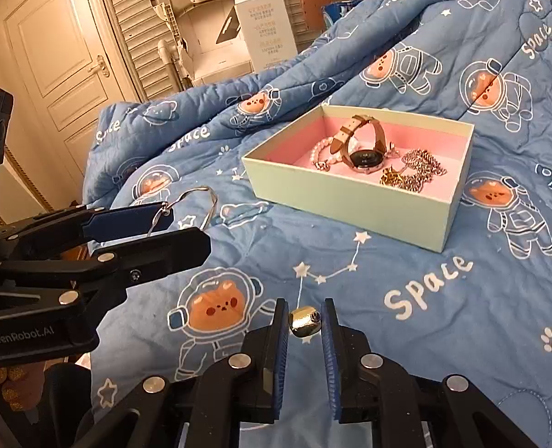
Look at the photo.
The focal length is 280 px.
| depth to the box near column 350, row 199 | 8.4 inches. |
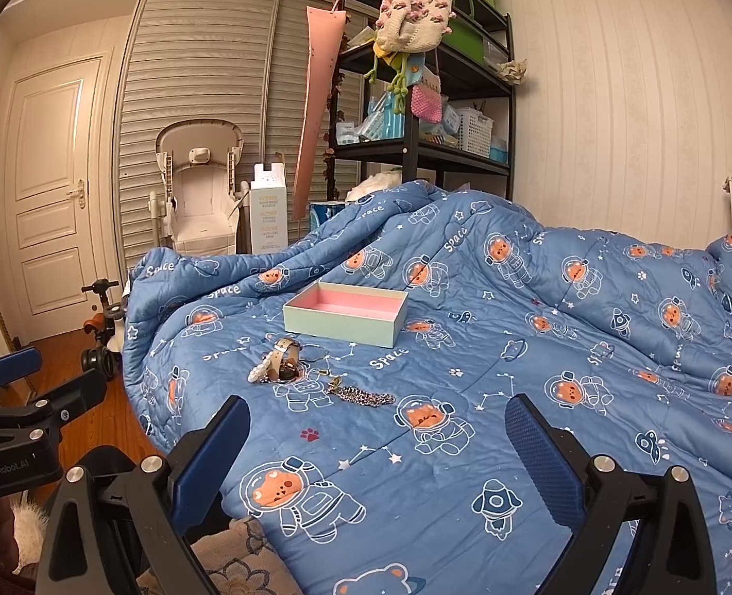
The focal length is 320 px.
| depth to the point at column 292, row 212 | 42.8 inches. |
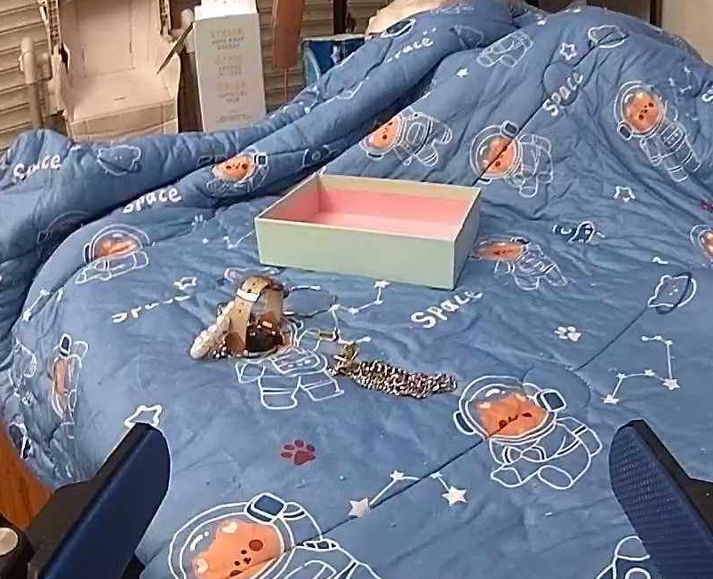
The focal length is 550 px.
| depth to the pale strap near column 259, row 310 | 16.2 inches. |
